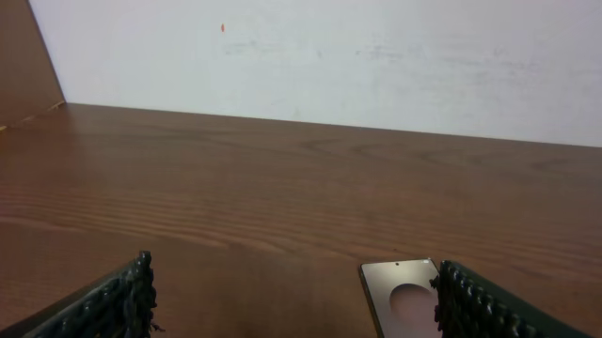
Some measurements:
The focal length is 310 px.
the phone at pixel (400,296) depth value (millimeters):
278
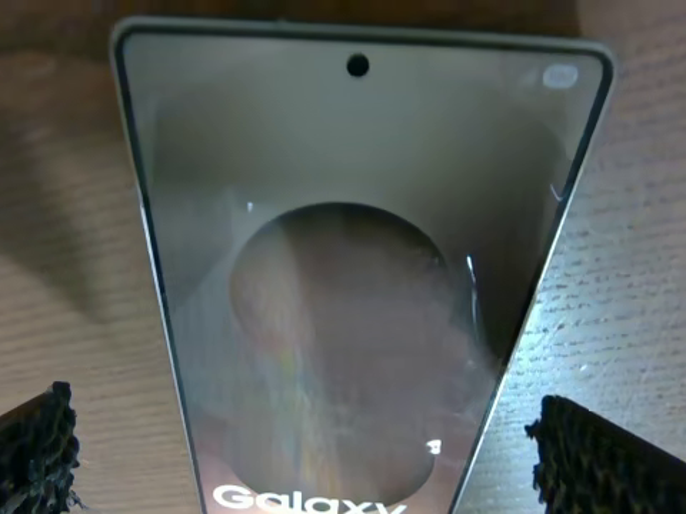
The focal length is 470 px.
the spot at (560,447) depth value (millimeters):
92
